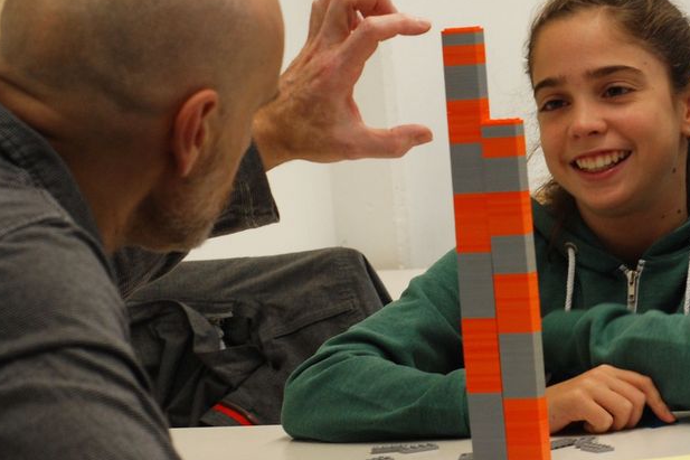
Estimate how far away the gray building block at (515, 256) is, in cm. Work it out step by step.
Edge pixels: (491, 253), (535, 253)
True size ≈ 3.3 cm
Size in the image = 535 - 491 = 44 px
Focal length ≈ 2820 px
Depth = focal length × true size / size in the image = 2820 × 3.3 / 44 = 211.5 cm
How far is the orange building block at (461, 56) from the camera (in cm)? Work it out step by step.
Edge pixels: (442, 56), (485, 54)
True size ≈ 3.3 cm
Size in the image = √((485 - 442)² + (56 - 54)²) = 43 px
Depth = focal length × true size / size in the image = 2820 × 3.3 / 43 = 216.4 cm
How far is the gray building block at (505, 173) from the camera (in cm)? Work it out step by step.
Edge pixels: (483, 173), (527, 173)
True size ≈ 3.3 cm
Size in the image = 527 - 483 = 44 px
Depth = focal length × true size / size in the image = 2820 × 3.3 / 44 = 211.5 cm
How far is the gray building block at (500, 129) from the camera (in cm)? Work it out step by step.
Edge pixels: (481, 129), (523, 127)
True size ≈ 3.2 cm
Size in the image = √((523 - 481)² + (129 - 127)²) = 42 px
Depth = focal length × true size / size in the image = 2820 × 3.2 / 42 = 214.9 cm
